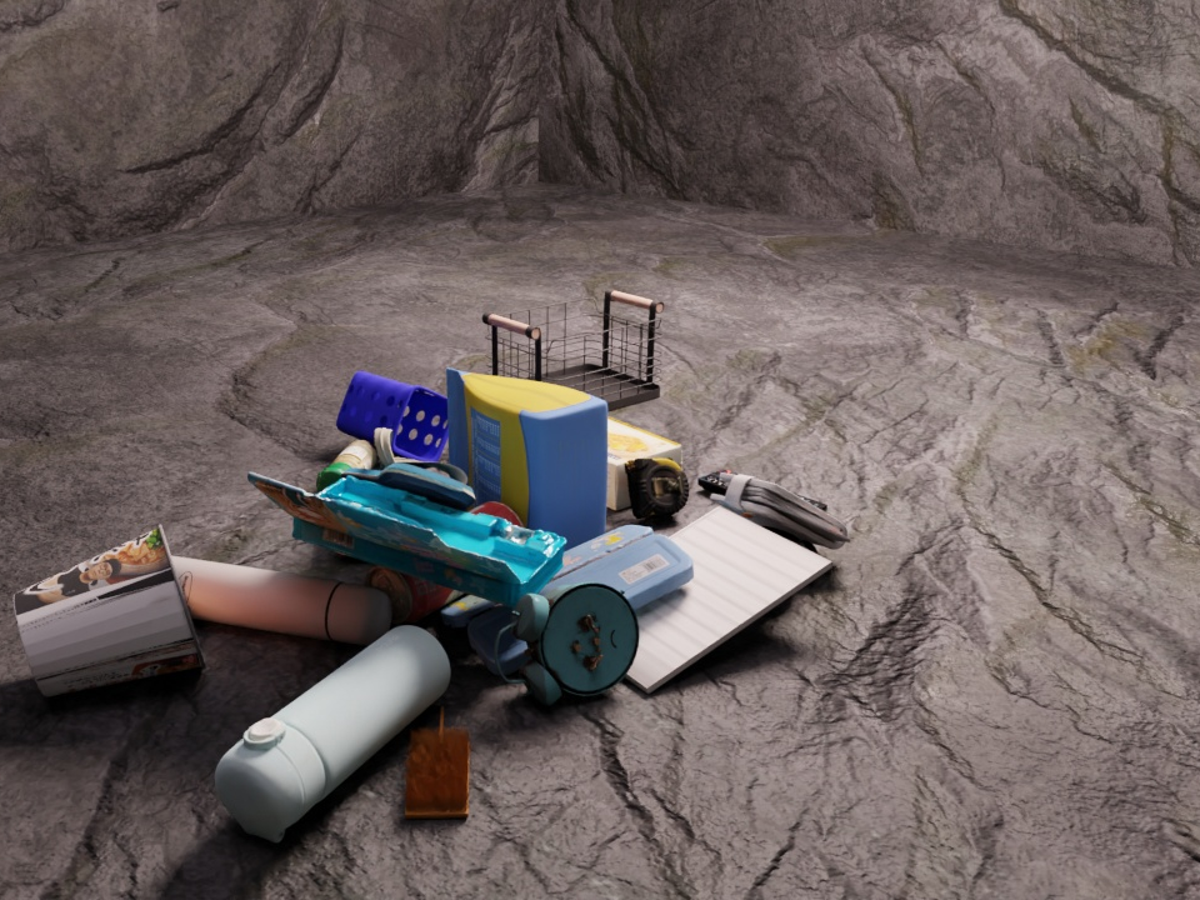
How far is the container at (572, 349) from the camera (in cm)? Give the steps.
Opposite edges: (490, 371), (656, 340)
True size across the view ≈ 23.7 cm
Size in the image = √((656 − 490)² + (371 − 340)²) = 169 px
Focal length ≈ 1150 px
Distance = focal length × true size ÷ size in the image = 1150 × 23.7 ÷ 169 = 161.3 cm
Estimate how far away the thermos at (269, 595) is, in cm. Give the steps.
Opposite edges: (179, 582), (392, 618)
True size across the view ≈ 19.0 cm
Size in the image = √((392 − 179)² + (618 − 582)²) = 216 px
Distance = focal length × true size ÷ size in the image = 1150 × 19.0 ÷ 216 = 101.2 cm
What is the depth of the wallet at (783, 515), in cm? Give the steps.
Opposite edges: (699, 476), (848, 541)
True size across the view ≈ 15.9 cm
Size in the image = √((848 − 699)² + (541 − 476)²) = 163 px
Distance = focal length × true size ÷ size in the image = 1150 × 15.9 ÷ 163 = 112.2 cm
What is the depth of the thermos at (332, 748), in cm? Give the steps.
Opposite edges: (229, 814), (431, 633)
True size across the view ≈ 19.3 cm
Size in the image = √((431 − 229)² + (814 − 633)²) = 271 px
Distance = focal length × true size ÷ size in the image = 1150 × 19.3 ÷ 271 = 81.9 cm
